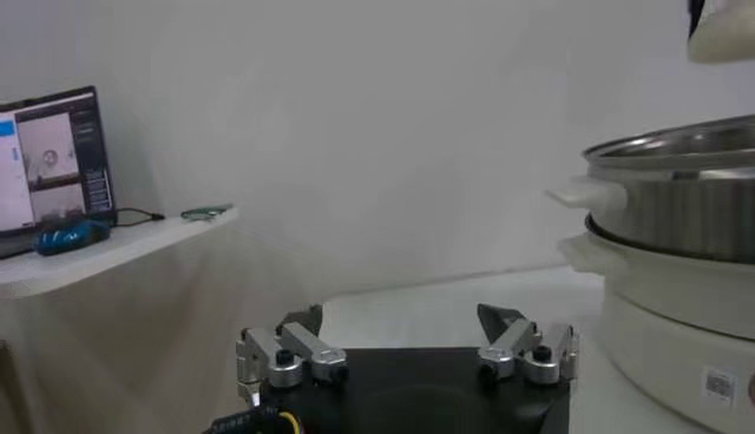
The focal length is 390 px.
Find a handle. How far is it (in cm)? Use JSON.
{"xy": [591, 194], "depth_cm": 32.3}
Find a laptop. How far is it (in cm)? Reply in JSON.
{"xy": [56, 184], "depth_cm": 70.2}
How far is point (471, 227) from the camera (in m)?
0.699
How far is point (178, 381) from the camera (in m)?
0.847
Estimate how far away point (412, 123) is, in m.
0.676
